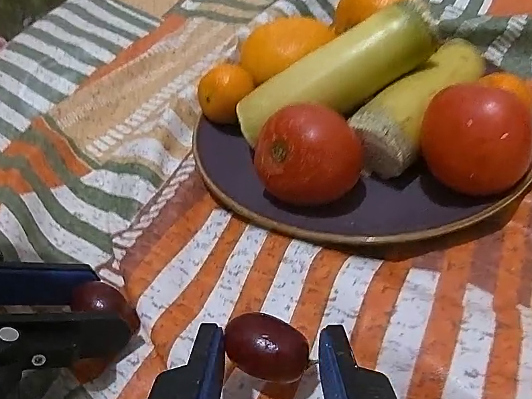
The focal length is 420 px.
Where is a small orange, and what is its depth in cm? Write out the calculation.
Position in the image: (225, 83)
Endpoints: (207, 119), (237, 65)
Apparent size = √((237 − 207)² + (119 − 65)²) = 62 px
True size ≈ 3.5 cm
Distance = focal length × true size / apparent size = 420 × 3.5 / 62 = 23.7 cm
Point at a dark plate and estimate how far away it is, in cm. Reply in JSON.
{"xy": [411, 207], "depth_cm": 17.3}
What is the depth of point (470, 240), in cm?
16.1
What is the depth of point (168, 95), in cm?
29.6
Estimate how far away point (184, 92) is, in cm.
24.8
